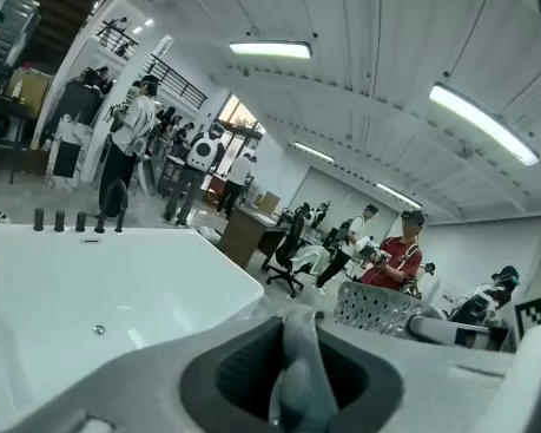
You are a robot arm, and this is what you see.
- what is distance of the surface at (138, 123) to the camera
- 1.37 m
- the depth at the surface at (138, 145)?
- 1.47 m
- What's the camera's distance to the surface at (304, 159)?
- 3.98 m
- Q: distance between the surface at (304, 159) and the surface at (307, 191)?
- 0.74 m
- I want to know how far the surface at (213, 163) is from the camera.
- 2.17 m
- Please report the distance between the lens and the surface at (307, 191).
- 3.96 m
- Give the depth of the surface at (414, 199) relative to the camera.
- 2.96 m
